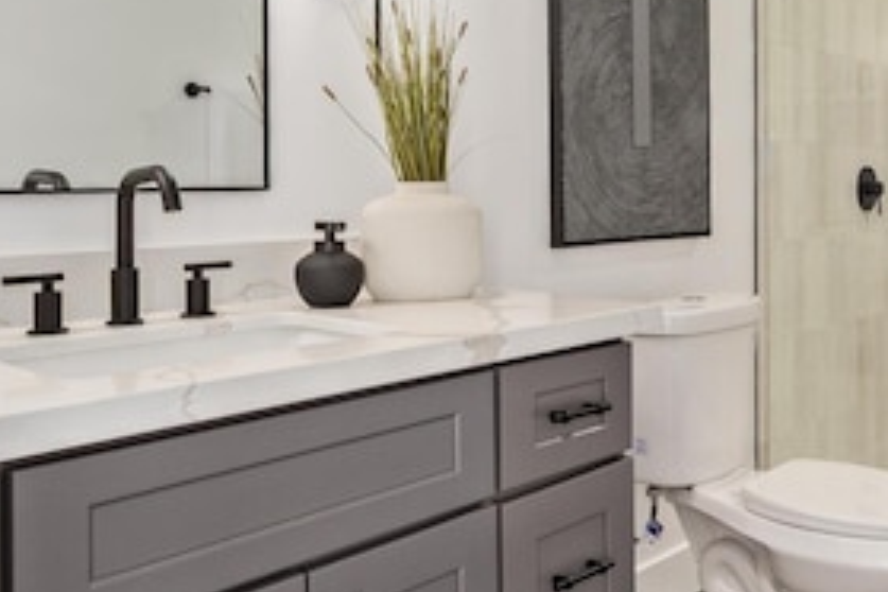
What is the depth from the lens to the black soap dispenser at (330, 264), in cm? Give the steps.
Edge pixels: (328, 219), (328, 309)
Physical size across the view ≈ 15.1 cm
Apparent size = 309 - 219 = 90 px
Focal length ≈ 990 px
Depth = focal length * physical size / apparent size = 990 * 15.1 / 90 = 166.1 cm
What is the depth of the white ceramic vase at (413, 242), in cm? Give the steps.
Edge pixels: (359, 242), (481, 242)
Physical size across the view ≈ 22.1 cm
Apparent size = 481 - 359 = 122 px
Depth = focal length * physical size / apparent size = 990 * 22.1 / 122 = 179.3 cm
